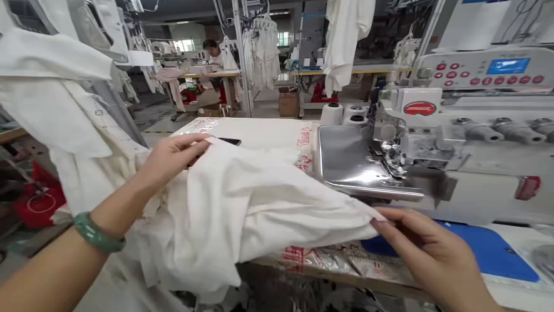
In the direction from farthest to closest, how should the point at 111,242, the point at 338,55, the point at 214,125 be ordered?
the point at 338,55 → the point at 214,125 → the point at 111,242

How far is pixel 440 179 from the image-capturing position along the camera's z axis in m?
0.304

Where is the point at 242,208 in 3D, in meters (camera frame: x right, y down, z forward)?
(-0.042, 0.078, 0.241)

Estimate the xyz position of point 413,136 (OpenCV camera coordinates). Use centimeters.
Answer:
(14.7, -3.0, 23.2)

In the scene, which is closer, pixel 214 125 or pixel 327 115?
pixel 327 115

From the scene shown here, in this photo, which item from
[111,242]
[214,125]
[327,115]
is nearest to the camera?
[111,242]

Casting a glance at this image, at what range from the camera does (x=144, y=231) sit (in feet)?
1.075

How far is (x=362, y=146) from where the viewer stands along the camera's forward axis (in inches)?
14.43

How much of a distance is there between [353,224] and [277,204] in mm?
88

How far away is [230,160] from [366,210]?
0.170 m

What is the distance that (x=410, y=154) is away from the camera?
0.753ft

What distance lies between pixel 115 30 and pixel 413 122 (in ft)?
1.292

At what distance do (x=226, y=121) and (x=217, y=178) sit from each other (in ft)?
1.755

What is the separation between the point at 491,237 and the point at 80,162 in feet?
1.880

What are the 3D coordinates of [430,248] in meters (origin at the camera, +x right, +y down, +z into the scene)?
(0.142, 0.111, 0.228)

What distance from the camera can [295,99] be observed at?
2480mm

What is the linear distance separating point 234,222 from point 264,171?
8.2cm

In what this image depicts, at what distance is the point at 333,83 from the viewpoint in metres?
1.119

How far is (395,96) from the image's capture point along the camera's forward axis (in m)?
0.250

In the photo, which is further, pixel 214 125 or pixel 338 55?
pixel 338 55

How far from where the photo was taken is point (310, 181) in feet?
0.862

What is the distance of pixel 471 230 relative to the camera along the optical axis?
0.339m
